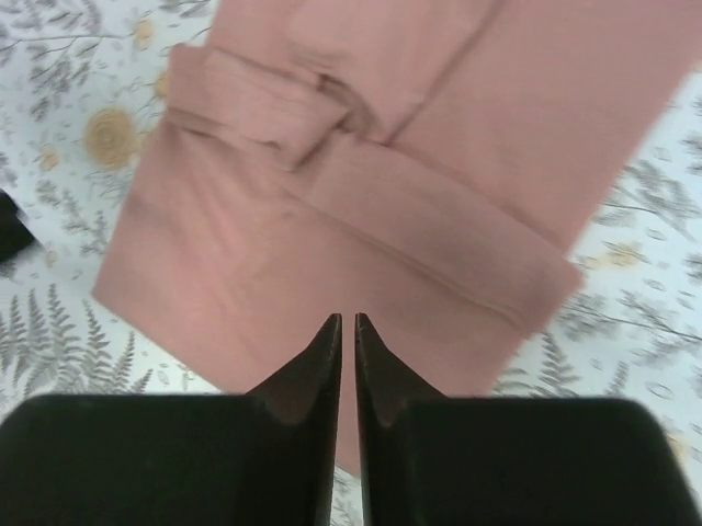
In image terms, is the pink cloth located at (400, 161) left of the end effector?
Nope.
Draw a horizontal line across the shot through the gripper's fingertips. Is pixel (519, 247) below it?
Nope.
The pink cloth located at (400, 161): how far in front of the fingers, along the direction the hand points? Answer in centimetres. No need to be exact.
9
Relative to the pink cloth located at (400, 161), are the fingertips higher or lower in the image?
Lower.
